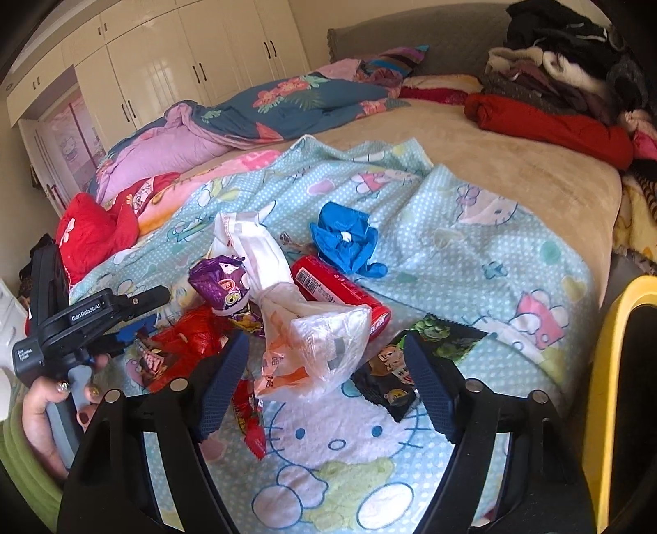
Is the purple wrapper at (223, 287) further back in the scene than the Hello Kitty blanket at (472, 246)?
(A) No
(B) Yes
A
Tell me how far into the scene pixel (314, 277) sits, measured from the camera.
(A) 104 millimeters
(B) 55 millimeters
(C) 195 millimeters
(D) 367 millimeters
C
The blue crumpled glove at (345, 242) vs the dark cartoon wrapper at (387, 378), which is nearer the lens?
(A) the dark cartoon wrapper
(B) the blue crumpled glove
A
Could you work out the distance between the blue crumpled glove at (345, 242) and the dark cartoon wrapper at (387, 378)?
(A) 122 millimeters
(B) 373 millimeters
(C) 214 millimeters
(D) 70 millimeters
A
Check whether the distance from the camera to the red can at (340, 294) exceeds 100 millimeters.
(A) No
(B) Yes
B
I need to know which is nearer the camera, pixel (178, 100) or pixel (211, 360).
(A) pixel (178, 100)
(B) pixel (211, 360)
B
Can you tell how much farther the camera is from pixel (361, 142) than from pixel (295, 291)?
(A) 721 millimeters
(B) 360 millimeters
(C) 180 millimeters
B
